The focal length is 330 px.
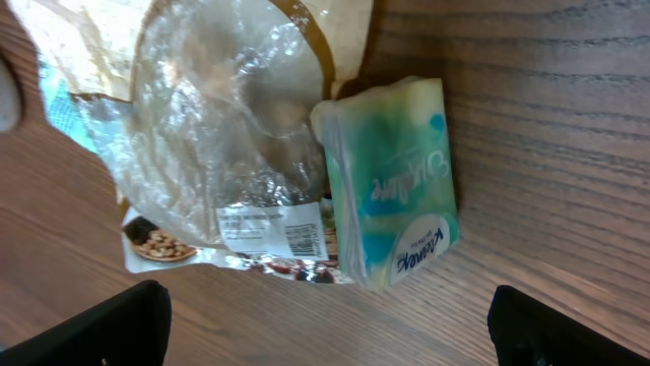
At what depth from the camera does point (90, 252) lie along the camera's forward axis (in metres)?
0.279

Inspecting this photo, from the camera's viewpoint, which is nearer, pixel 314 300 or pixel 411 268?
pixel 411 268

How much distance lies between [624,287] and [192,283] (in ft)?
0.835

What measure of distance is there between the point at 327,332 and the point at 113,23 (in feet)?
0.656

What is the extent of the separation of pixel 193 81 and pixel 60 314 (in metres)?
0.357

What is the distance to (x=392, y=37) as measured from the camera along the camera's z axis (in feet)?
0.457

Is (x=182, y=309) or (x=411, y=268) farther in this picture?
(x=182, y=309)

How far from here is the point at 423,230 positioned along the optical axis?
0.133 metres

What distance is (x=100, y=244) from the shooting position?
270 mm

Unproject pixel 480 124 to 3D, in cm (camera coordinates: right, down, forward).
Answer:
(6.6, -2.5, 14.0)

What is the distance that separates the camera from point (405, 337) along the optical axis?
0.643 ft

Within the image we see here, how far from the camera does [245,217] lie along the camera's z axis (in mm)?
153

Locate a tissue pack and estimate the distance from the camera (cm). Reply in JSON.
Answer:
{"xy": [391, 183], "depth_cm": 12.3}

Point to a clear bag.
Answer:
[229, 133]

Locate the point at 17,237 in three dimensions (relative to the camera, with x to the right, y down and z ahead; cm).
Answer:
(-29.5, 5.1, 31.3)

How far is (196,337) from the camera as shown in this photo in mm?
270

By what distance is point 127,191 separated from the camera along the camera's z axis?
5.89 inches

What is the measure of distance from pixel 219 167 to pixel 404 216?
0.266 ft

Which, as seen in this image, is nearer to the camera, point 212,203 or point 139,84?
point 139,84
